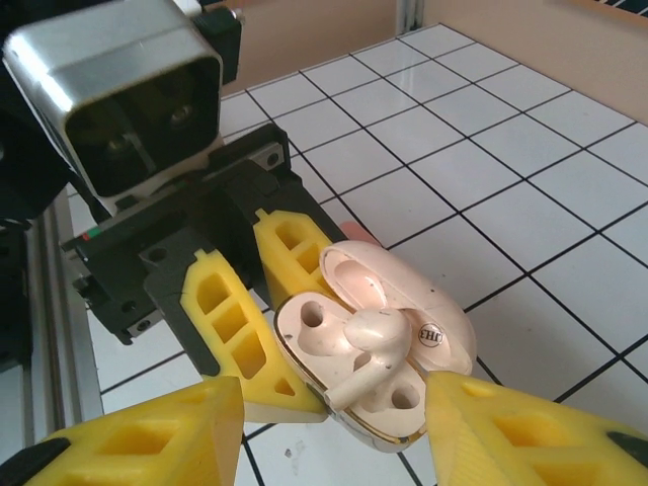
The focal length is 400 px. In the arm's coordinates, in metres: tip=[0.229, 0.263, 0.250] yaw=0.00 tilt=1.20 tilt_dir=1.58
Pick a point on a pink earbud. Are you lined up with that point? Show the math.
Pink earbud: at (379, 338)
Going straight down, the gripper lands at: (335, 412)
Offset right in the picture ≈ 0.013 m
Offset up in the picture ≈ 0.015 m
Picture right, in the arm's axes = (cos(yaw), sin(yaw)) = (cos(0.00), sin(0.00)) = (1.000, 0.000)
Picture up, in the arm's axes = (-sin(yaw), cos(yaw)) = (0.000, 1.000)
Move = offset right * picture right + offset up * picture up = 0.013 * (1.000, 0.000) + 0.015 * (0.000, 1.000) = (0.013, 0.015) m
Goal = tip + move = (0.229, 0.263) + (0.013, 0.015) = (0.242, 0.278) m
Length of the move = sqrt(0.013^2 + 0.015^2) = 0.01985 m
Lined up (within 0.02 m)? 0.01985 < 0.02, so yes
